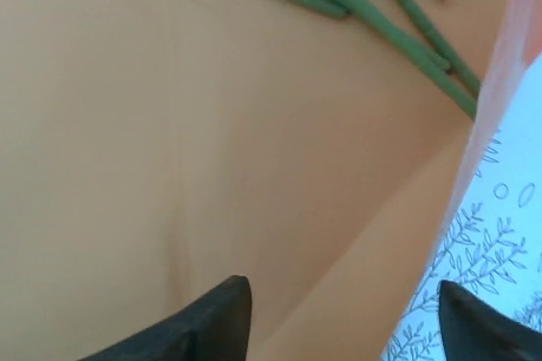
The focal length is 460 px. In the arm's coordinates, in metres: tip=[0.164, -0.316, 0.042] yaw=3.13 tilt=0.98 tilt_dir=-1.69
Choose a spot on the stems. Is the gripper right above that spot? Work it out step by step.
Stems: pixel (367, 5)
Where the gripper would land: (332, 286)
Gap right in the image ~ 0.014 m
Gap up in the image ~ 0.112 m
Image right, in the arm's axes = (cos(yaw), sin(yaw)) = (cos(3.13), sin(3.13)) = (-1.000, 0.012)
Image up, in the arm's axes = (-sin(yaw), cos(yaw)) = (-0.012, -1.000)
Move = gap right * image right + gap up * image up = 0.014 * (-1.000, 0.012) + 0.112 * (-0.012, -1.000) = (-0.015, -0.112) m
New position = tip + move = (0.164, -0.316) + (-0.015, -0.112) = (0.149, -0.428) m
Distance to move = sqrt((-0.015)**2 + (-0.112)**2) = 0.113 m
Lined up (within 0.02 m)? 0.113 >= 0.02, so no
